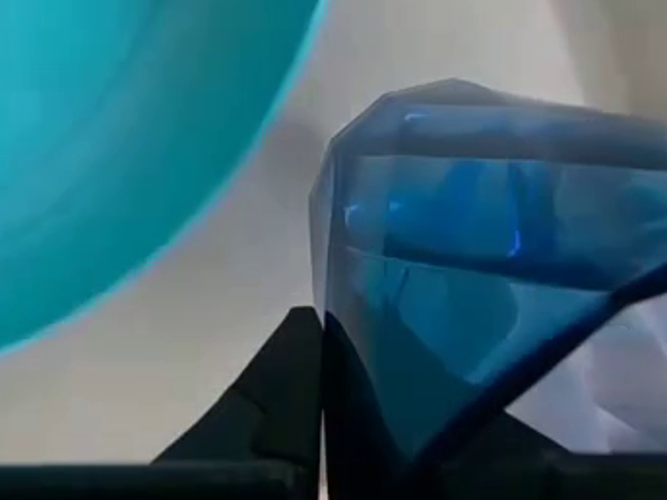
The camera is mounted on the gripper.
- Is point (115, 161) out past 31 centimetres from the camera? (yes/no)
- no
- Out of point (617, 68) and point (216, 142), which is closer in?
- point (216, 142)
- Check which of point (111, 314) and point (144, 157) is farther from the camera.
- point (111, 314)
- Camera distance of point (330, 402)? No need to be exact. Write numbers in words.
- nine centimetres
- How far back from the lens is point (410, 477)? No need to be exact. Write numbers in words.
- six centimetres
